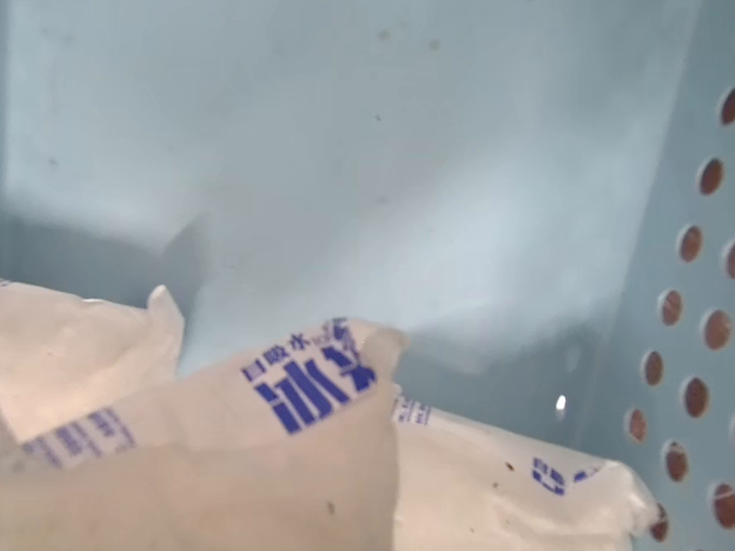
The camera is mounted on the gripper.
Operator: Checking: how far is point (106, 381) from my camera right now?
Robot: 0.156 meters
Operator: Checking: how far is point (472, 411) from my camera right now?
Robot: 0.189 meters
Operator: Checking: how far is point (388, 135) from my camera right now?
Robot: 0.170 meters
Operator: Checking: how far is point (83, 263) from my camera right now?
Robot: 0.172 meters
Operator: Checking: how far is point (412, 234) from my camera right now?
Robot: 0.177 meters
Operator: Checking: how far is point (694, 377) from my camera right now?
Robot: 0.167 meters
